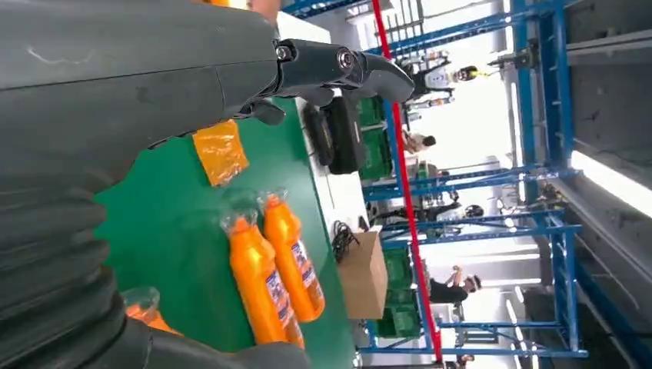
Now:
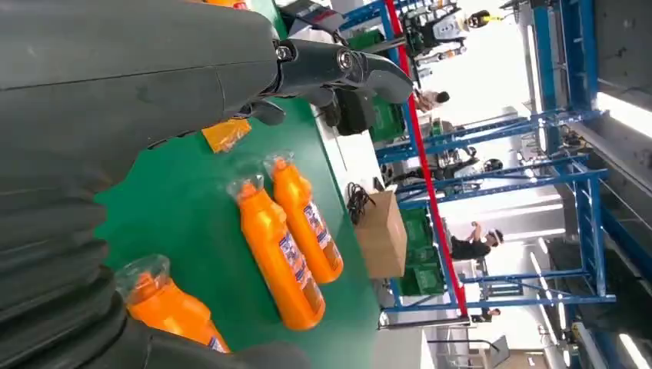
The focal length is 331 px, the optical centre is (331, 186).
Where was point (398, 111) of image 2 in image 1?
[387, 152]
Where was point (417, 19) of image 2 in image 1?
[410, 67]
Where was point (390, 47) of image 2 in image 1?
hidden
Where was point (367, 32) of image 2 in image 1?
hidden
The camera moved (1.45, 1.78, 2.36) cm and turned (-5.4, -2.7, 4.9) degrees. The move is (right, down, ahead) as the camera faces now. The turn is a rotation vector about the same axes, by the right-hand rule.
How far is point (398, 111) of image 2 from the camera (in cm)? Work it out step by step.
Match in image 1: (387, 152)
Lens distortion: small
Without the rotation = (387, 152) rotated by (5.4, 2.7, -4.9) degrees = (400, 114)
Shift in y = 114 − 111 = 3 px, too small to triangulate
Estimated depth ≈ 245.1 cm
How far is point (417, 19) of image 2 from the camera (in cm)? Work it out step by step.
Match in image 1: (410, 67)
Lens distortion: small
Without the rotation = (410, 67) rotated by (5.4, 2.7, -4.9) degrees = (418, 21)
Shift in y = 21 − 19 = 2 px, too small to triangulate
Estimated depth ≈ 351.8 cm
